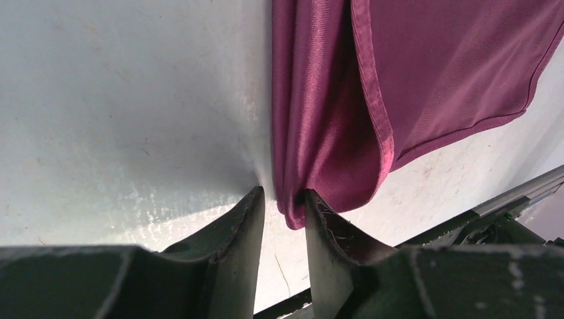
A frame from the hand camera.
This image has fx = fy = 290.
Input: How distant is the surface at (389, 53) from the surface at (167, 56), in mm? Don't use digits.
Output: one hundred two millimetres
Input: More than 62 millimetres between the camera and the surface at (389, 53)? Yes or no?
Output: yes
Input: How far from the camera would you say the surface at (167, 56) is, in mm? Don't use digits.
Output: ninety-four millimetres
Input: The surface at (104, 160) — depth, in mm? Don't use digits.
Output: one hundred two millimetres
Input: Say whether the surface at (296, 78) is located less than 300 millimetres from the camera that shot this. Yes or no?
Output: yes
